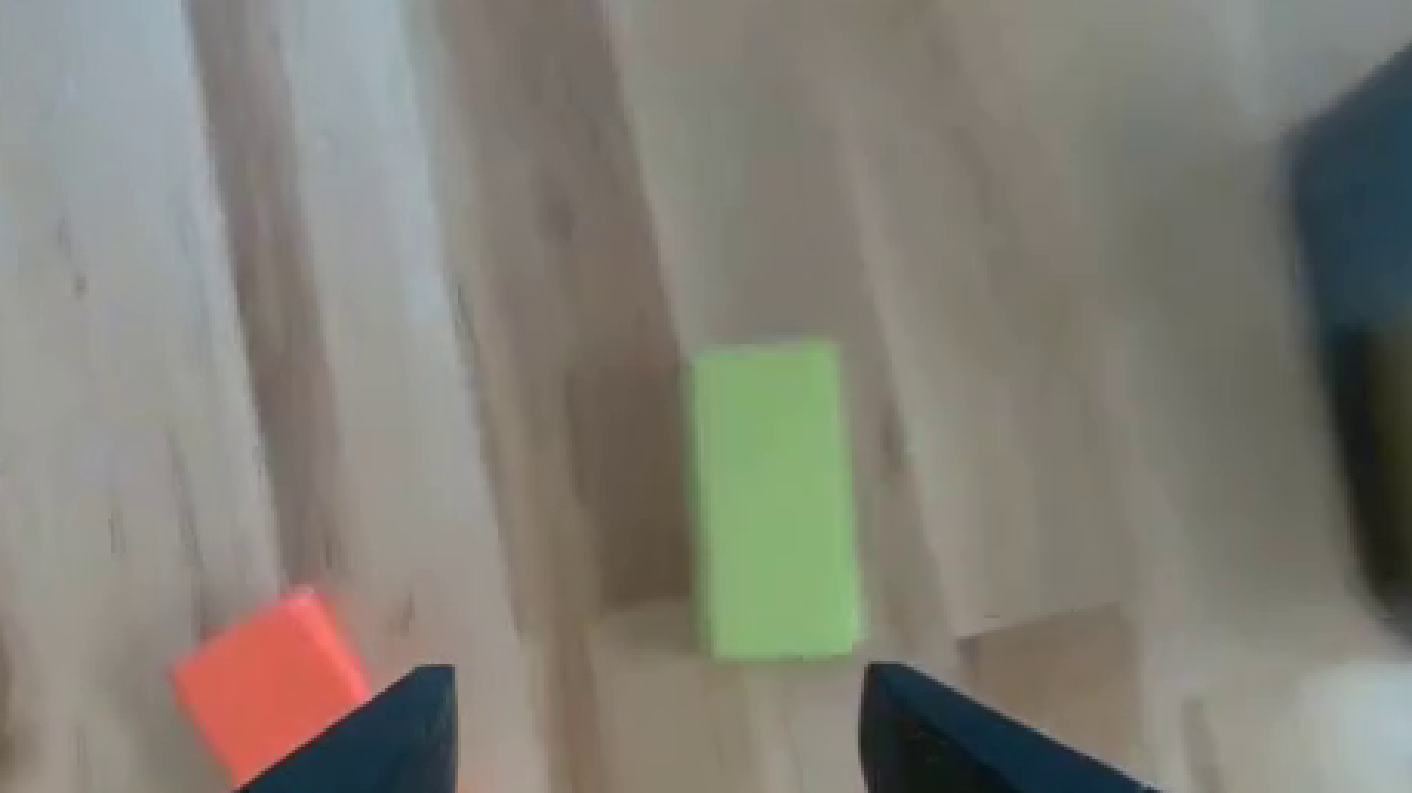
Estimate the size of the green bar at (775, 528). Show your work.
True span: about 6.2 cm
Edges: (763, 345), (785, 658)
Span in pixels = sqrt((785 - 763)^2 + (658 - 345)^2) = 314 px
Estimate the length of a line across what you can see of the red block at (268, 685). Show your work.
True span: about 3.1 cm
Edges: (202, 730), (343, 637)
Span in pixels = sqrt((343 - 202)^2 + (730 - 637)^2) = 169 px
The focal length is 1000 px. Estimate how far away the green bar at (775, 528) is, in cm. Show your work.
Depth = focal length * true span / span in pixels = 1000 * 6.2 / 314 = 19.7 cm
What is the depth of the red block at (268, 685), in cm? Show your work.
Depth = focal length * true span / span in pixels = 1000 * 3.1 / 169 = 18.3 cm
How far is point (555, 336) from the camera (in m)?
0.211
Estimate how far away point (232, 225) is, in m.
0.210
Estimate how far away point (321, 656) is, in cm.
18.8
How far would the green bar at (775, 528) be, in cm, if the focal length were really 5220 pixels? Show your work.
Depth = focal length * true span / span in pixels = 5220 * 6.2 / 314 = 103.1 cm
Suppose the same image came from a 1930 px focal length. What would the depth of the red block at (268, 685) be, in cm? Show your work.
Depth = focal length * true span / span in pixels = 1930 * 3.1 / 169 = 35.4 cm
